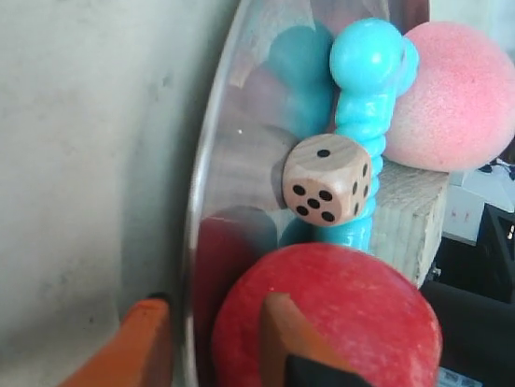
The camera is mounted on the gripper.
> left or right of the gripper, the apple at pixel (355, 308)?
Right.
> Measured only along the gripper's pointing direction, how far away from the fingertips is the apple at pixel (355, 308)?
0.7 inches.
